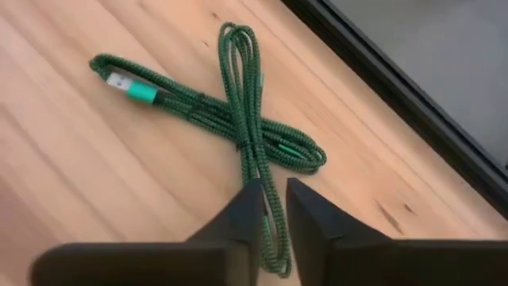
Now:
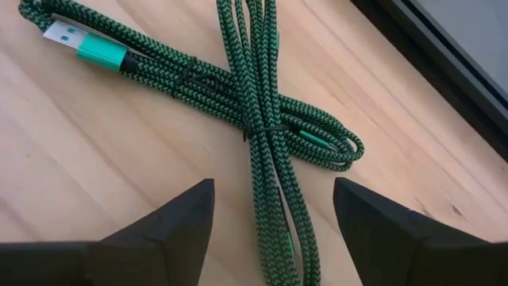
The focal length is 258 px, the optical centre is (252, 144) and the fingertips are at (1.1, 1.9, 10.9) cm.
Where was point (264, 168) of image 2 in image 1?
[249, 170]
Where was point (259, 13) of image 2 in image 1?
[248, 62]
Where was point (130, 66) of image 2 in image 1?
[159, 100]
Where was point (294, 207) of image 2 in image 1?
[270, 198]
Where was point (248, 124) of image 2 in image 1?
[239, 139]
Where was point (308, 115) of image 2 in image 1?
[285, 133]
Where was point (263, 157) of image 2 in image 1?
[249, 163]
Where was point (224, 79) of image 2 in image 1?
[223, 108]
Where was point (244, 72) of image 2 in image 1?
[236, 104]
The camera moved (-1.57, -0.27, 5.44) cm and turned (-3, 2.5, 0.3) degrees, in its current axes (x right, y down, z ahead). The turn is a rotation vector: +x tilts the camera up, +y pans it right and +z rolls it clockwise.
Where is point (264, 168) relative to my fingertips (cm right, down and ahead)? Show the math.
Same point in image 1: (249, 170)
Lens distortion: small
Without the rotation = (249, 170) rotated by (3, -2.5, -0.3) degrees = (238, 156)
Disparity in x = 238 − 264 = -26 px
Pixels from centre = 238 − 252 = -14 px
Depth = (focal length × move right − pixels from centre × move ahead) ÷ disparity = (258 × (-1.57) − (-14) × 5.44) ÷ (-26) = (-405.06 − (-76.16)) ÷ (-26) = -328.9 ÷ (-26) = 12.6 cm
Right of the camera = (x − centre x) × depth ÷ focal length = (264 − 252) × 12.6 ÷ 258 = 0.6 cm
Down from the camera = (y − centre y) × depth ÷ focal length = (168 − 144) × 12.6 ÷ 258 = 1.2 cm
From the fingertips = (right, down, depth) − fingertips = (0.6, 1.2, 12.6) − (1.1, 1.9, 10.9) = (-0.5, -0.7, 1.7) cm
Would the fingertips close on that exact spot? no
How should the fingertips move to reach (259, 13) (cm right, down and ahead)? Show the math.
Same point in image 1: (248, 62)
Lens distortion: small
Without the rotation = (248, 62) rotated by (3, -2.5, -0.3) degrees = (236, 47)
Disparity in y = 47 − 13 = 34 px
Pixels from centre = 47 − 144 = -97 px
Depth = (focal length × move down − pixels from centre × move ahead) ÷ disparity = (258 × (-0.27) − (-97) × 5.44) ÷ 34 = (-69.66 − (-527.68)) ÷ 34 = 458.02 ÷ 34 = 13.5 cm
Right of the camera = (x − centre x) × depth ÷ focal length = (259 − 252) × 13.5 ÷ 258 = 0.4 cm
Down from the camera = (y − centre y) × depth ÷ focal length = (13 − 144) × 13.5 ÷ 258 = -6.9 cm
From the fingertips = (right, down, depth) − fingertips = (0.4, -6.9, 13.5) − (1.1, 1.9, 10.9) = (-0.7, -8.8, 2.6) cm
Would the fingertips close on that exact spot? no
